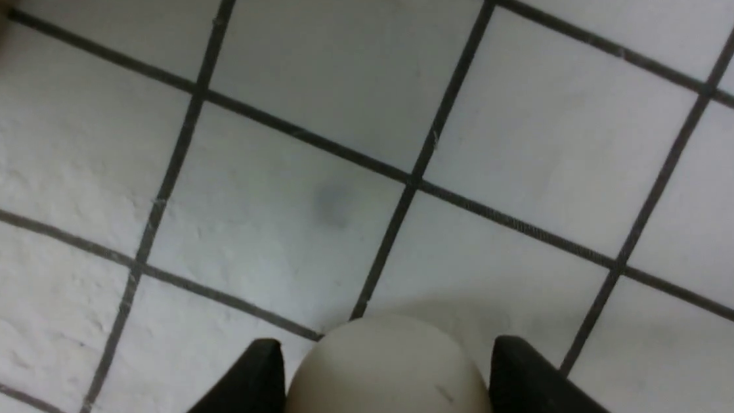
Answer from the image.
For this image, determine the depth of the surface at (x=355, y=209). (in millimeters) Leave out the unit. 127
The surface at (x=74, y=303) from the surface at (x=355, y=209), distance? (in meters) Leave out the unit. 0.06
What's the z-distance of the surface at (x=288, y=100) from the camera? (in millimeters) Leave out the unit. 124
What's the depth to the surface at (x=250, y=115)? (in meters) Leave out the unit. 0.12
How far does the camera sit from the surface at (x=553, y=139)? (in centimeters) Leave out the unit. 12
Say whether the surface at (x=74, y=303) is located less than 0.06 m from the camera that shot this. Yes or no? no
